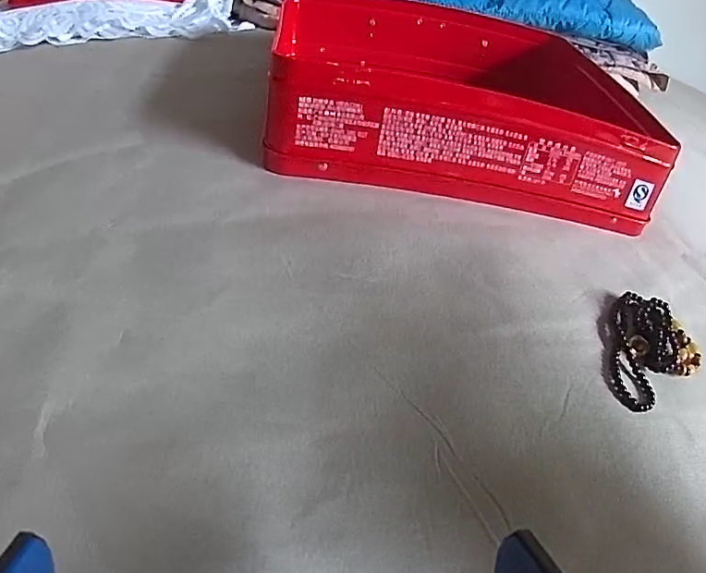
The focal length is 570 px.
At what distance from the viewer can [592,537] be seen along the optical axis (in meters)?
0.170

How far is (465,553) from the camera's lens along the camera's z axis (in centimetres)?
15.9

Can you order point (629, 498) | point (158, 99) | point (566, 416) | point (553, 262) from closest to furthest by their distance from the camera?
1. point (629, 498)
2. point (566, 416)
3. point (553, 262)
4. point (158, 99)

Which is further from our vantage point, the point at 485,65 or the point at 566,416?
the point at 485,65

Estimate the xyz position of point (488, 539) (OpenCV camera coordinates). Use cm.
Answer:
(4.5, 7.8, 16.4)

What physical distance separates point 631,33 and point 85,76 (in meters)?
0.570

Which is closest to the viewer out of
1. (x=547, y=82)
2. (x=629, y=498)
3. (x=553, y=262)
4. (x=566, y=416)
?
(x=629, y=498)

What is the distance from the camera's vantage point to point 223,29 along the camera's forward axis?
516 mm

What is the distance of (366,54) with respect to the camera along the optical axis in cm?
48.4

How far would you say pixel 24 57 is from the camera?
1.458ft

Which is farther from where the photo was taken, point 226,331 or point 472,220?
point 472,220

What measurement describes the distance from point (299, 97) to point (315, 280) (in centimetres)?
10.3

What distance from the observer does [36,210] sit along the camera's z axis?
0.842 ft

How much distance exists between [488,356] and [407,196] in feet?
0.389

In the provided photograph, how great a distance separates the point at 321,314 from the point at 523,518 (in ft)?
0.362

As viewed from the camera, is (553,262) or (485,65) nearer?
(553,262)

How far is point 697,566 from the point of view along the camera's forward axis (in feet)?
0.544

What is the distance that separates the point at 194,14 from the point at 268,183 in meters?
0.325

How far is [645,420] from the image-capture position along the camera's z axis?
216 mm

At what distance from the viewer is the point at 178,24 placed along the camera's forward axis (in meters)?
0.497

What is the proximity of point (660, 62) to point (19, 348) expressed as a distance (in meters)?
1.061

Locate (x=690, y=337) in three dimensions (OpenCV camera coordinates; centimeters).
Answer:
(18.4, 1.9, 26.8)

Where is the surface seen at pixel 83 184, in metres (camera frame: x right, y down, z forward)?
(-0.141, -0.060, 0.278)
